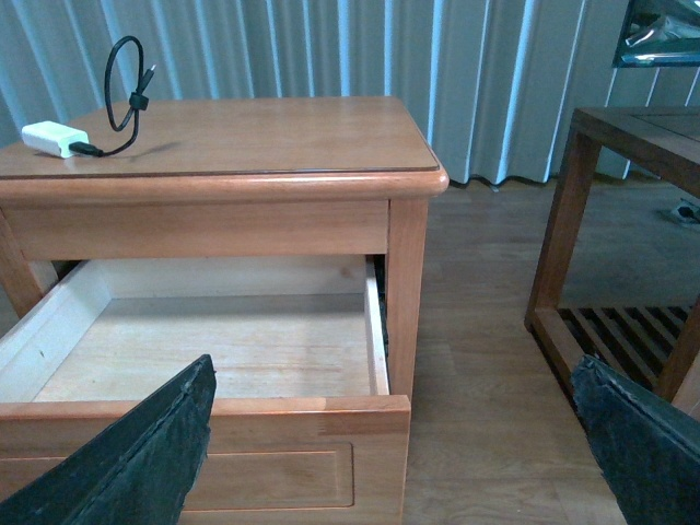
depth from camera for the dark wooden side table @ (566, 219)
Give it in m. A rough figure will do.
0.80
Camera distance of the point at (61, 451)? Give it in m. A rough figure will do.
0.30
How far off is the point at (228, 51) from whoever took this picture? Give it in m. A rough figure will do.
1.44
Now determine: the point at (462, 136) or the point at (124, 225), which is farther from the camera?
point at (462, 136)
The point at (65, 184) nearer to the lens than the point at (70, 272)? True or false?
true
